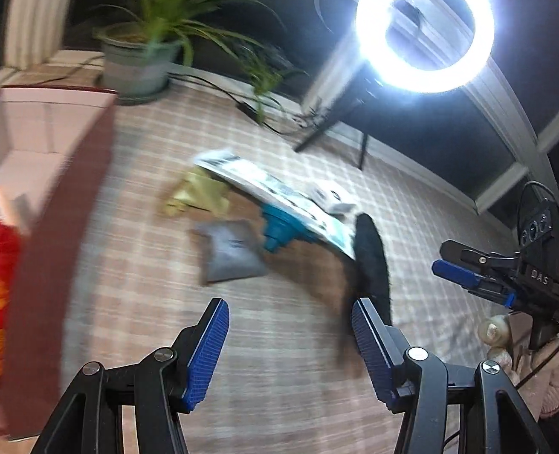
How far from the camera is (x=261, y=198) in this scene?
0.29 m

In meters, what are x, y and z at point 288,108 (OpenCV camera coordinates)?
(0.019, -0.271, 0.560)

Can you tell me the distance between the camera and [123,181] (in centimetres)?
27.4

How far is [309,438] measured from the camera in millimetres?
189

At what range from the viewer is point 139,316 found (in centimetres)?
20.0

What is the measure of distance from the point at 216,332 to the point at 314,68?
583 mm

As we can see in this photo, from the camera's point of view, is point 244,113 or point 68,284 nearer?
point 68,284

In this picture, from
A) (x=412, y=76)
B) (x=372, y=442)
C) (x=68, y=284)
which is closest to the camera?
(x=68, y=284)

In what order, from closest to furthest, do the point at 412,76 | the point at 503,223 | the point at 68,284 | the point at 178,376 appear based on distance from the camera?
the point at 178,376 < the point at 68,284 < the point at 412,76 < the point at 503,223

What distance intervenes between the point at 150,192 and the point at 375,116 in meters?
0.58

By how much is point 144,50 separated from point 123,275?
1.043 ft

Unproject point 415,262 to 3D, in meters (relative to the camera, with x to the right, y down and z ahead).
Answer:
(0.254, 0.065, 0.441)

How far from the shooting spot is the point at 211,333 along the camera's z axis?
92mm

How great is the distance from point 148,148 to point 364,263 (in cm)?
32.3

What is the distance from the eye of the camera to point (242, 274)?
27.1 cm

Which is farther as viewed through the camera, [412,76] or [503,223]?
[503,223]

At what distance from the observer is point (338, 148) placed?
572 millimetres

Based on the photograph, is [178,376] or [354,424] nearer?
[178,376]

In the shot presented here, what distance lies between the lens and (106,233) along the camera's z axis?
0.748ft

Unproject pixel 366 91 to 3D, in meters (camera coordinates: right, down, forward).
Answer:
(0.157, -0.251, 0.417)

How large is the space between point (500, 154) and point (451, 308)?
0.74m

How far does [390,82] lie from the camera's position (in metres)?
0.39

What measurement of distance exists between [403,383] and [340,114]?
462 millimetres
